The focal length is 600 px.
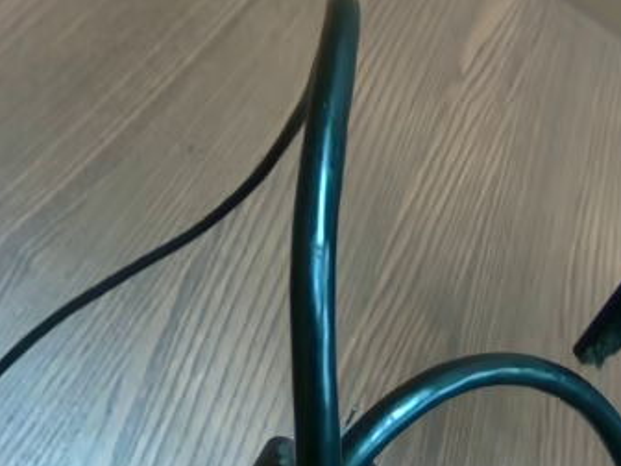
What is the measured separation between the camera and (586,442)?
0.454 metres

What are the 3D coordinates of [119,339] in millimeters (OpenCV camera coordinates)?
(-115, 64, 362)

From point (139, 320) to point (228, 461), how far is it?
101 millimetres

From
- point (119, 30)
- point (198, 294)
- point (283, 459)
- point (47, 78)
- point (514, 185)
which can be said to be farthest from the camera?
point (514, 185)

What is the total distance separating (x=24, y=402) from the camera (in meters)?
0.328

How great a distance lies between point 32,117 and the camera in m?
0.412

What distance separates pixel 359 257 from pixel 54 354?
222mm

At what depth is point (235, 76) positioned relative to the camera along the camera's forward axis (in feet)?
1.636

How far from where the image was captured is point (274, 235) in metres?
0.439

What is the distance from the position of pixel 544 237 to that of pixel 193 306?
0.332 metres

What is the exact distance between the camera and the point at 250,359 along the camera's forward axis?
386 mm

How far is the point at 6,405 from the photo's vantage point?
1.061 feet

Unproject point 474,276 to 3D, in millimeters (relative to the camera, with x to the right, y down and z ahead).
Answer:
(135, 36, 492)

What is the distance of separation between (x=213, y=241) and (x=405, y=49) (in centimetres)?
30.7

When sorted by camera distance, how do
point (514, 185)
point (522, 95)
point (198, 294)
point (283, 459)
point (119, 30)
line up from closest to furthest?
point (283, 459)
point (198, 294)
point (119, 30)
point (514, 185)
point (522, 95)

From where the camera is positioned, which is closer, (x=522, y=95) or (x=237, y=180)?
(x=237, y=180)

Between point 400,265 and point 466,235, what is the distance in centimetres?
7.9

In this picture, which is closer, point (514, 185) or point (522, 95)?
point (514, 185)

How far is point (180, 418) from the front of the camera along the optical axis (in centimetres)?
35.3

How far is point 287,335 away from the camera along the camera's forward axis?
1.323ft

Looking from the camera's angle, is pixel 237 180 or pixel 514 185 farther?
pixel 514 185

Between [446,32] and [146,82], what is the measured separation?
33.5cm

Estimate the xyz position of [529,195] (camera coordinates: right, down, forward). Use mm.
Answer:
(208, -36, 566)
